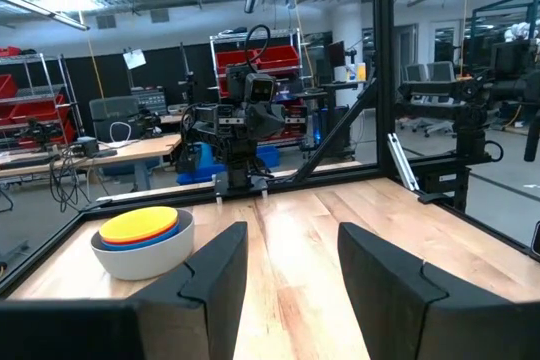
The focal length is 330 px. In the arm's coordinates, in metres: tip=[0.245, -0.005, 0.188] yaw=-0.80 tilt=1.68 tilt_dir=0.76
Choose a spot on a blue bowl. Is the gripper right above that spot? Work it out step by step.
Blue bowl: at (173, 231)
Going straight down, the gripper lands: below the image
Gap right in the image: about -0.173 m
Gap up in the image: about 0.372 m
Image right, in the arm's axes = (cos(yaw), sin(yaw)) = (cos(-0.80), sin(-0.80)) = (0.697, -0.717)
Image up, in the arm's axes = (-sin(yaw), cos(yaw)) = (0.717, 0.697)
Move = gap right * image right + gap up * image up = -0.173 * (0.697, -0.717) + 0.372 * (0.717, 0.697) = (0.146, 0.383) m
New position = tip + move = (0.245, -0.005) + (0.146, 0.383) = (0.391, 0.378) m
Distance to move = sqrt(0.146^2 + 0.383^2) = 0.410 m
Lined up (within 0.02 m)? 0.410 >= 0.02, so no
